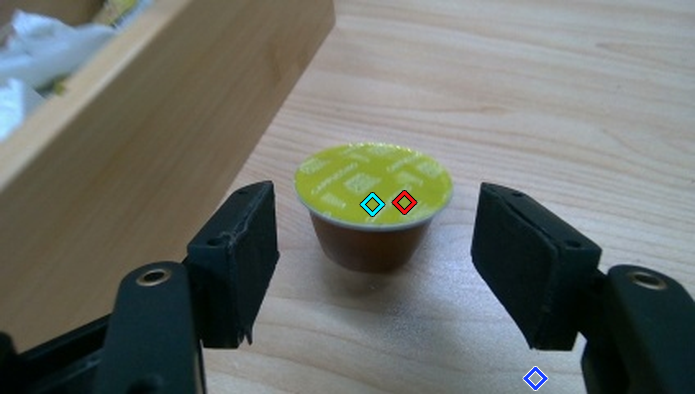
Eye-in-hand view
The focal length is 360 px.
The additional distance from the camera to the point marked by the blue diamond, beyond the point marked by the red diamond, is three centimetres.
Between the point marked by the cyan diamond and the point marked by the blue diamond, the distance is nine centimetres.
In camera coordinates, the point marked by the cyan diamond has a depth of nine centimetres.
